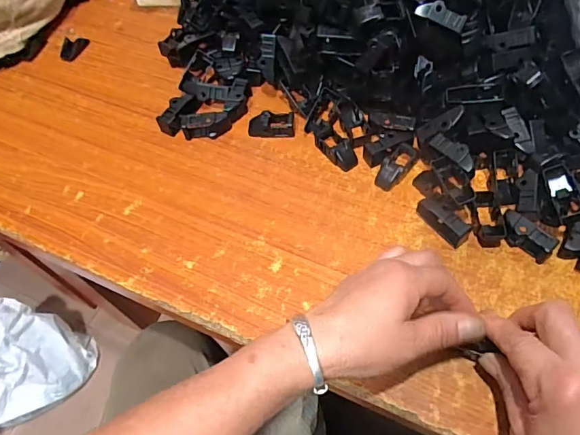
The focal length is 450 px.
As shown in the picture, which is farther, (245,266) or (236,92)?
(236,92)

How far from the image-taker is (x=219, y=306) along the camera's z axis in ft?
1.256

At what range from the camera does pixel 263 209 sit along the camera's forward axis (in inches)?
17.05

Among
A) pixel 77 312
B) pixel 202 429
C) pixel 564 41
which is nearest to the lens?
pixel 202 429

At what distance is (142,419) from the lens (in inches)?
10.48

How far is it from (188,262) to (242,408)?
171 mm

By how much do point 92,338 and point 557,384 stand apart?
0.966 meters

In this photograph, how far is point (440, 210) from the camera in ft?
1.274

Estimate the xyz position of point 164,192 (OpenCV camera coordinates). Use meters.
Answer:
(-0.126, -0.026, 0.458)

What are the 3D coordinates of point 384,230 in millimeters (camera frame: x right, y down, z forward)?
(87, 12, 407)

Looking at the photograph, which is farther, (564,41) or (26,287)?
(26,287)

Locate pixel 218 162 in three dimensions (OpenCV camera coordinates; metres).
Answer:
(-0.074, -0.057, 0.471)

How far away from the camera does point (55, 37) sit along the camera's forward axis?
1.995ft

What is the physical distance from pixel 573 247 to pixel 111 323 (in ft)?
3.091

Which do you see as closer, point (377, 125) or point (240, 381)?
point (240, 381)

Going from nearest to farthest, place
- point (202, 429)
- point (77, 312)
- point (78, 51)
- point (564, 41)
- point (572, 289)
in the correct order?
1. point (202, 429)
2. point (572, 289)
3. point (564, 41)
4. point (78, 51)
5. point (77, 312)

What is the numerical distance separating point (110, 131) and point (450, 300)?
0.401 metres

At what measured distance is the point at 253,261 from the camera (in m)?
0.402

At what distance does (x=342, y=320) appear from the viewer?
28.5 centimetres

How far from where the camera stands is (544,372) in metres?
0.253

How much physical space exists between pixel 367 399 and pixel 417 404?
3.6 centimetres

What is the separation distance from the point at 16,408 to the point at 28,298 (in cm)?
26.5

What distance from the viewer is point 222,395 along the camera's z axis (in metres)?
0.271
